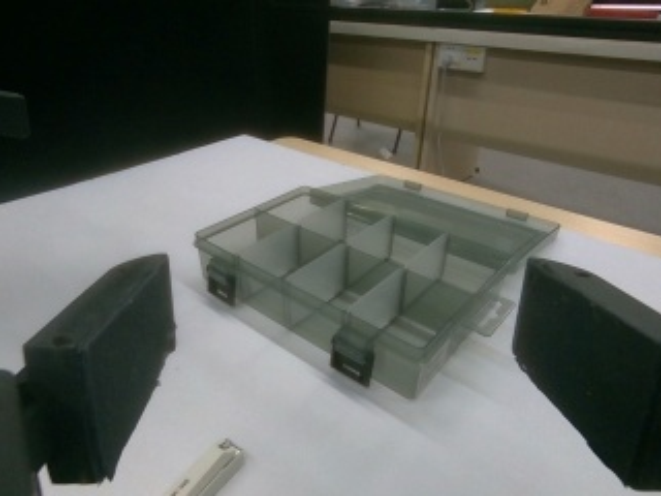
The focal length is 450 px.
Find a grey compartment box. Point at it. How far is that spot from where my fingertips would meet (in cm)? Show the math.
Where the fingertips would meet: pixel (338, 274), depth: about 11.2 cm
Grey compartment box: pixel (372, 259), depth: about 31.3 cm
Forward = object depth - fingertip depth = 31.3 - 11.2 = 20.1 cm
Right of the fingertips: about 4.0 cm
Down from the fingertips: about 0.1 cm
Straight-line distance = sqrt(forward^2 + right^2 + down^2) = sqrt(20.1^2 + 4.0^2 + 0.1^2) = 20.5 cm
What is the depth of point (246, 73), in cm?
130.0
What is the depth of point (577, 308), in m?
0.078
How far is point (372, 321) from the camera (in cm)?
29.0
